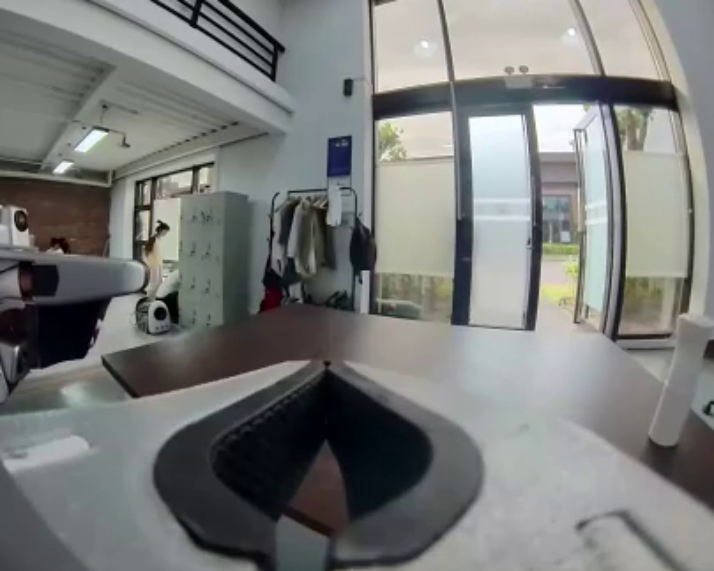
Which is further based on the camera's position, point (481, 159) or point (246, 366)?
point (481, 159)

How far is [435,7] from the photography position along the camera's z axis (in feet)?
6.833

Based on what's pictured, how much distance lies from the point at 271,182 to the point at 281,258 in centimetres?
106.2

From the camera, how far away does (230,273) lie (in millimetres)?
2892

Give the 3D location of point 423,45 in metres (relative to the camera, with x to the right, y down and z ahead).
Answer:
(0.833, -2.651, 2.264)

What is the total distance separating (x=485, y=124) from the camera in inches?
88.83

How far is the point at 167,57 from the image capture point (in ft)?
4.060

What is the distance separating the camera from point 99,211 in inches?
171.59

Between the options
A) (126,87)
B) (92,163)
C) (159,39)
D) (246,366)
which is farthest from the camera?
(92,163)

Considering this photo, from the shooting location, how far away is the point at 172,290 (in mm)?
3120

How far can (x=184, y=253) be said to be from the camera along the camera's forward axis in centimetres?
290.3

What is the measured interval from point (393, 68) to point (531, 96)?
1.540 m

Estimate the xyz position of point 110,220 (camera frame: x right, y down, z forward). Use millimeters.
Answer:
(-5726, -1284, 4635)

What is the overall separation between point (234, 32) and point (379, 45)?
5.636 feet

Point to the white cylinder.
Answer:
(681,379)

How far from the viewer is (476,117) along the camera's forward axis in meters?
2.265

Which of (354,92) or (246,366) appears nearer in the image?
(246,366)

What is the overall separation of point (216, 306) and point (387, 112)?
2.935 meters
